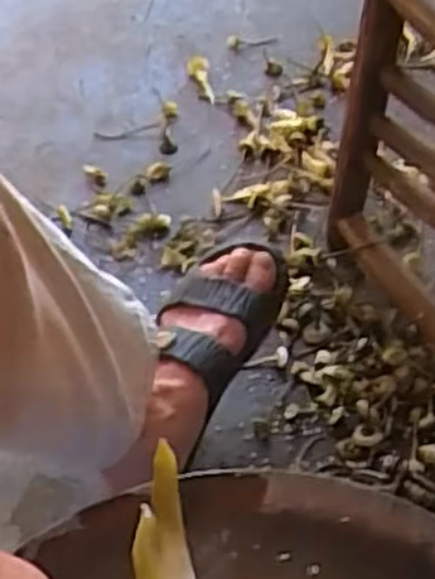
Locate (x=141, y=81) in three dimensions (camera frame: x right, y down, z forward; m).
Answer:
(-0.089, -0.250, 1.095)

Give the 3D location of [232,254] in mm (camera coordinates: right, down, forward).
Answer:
(14, -30, 774)

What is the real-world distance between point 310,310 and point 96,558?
47.1 centimetres

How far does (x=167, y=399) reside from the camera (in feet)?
2.274

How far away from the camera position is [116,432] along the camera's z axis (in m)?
0.629

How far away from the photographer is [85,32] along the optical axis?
1.151 metres

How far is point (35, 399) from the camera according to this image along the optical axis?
531 millimetres

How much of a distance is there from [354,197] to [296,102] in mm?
231

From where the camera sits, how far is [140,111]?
106.4cm

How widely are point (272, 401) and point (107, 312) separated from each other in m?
0.276

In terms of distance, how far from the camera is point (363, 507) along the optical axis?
456 millimetres

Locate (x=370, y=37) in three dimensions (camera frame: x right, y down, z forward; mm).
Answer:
(125, -205, 724)

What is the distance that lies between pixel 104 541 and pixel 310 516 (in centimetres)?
10.5

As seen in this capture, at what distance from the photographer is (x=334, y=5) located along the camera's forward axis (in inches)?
46.18

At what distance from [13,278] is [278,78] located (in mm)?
694

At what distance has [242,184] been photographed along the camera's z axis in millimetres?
987

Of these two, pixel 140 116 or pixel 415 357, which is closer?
pixel 415 357

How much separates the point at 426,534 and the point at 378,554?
2.7 centimetres

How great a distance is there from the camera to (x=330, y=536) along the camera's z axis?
17.65 inches
